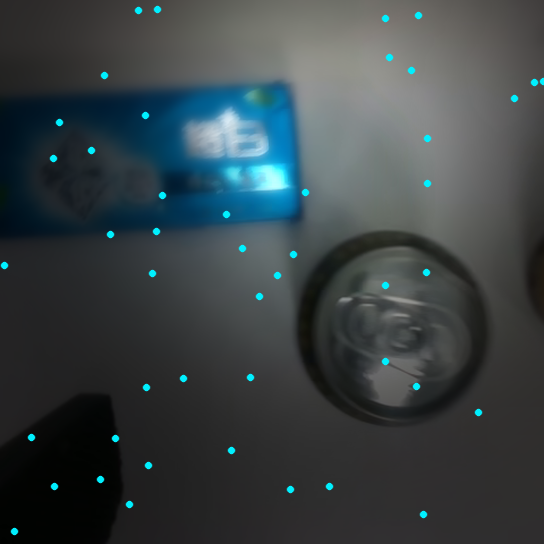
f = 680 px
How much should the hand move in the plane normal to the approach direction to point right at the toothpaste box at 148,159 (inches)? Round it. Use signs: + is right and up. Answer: -3, 1
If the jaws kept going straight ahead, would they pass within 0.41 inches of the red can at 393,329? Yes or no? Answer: no
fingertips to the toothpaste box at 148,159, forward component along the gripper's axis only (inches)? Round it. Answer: 7
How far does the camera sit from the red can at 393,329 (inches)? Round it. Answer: 8
